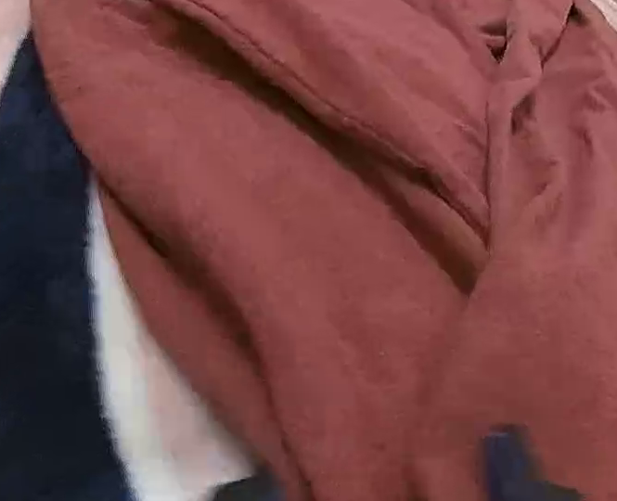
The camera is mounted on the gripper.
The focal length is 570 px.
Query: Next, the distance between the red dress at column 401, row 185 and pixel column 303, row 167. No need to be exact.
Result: Roughly 28mm
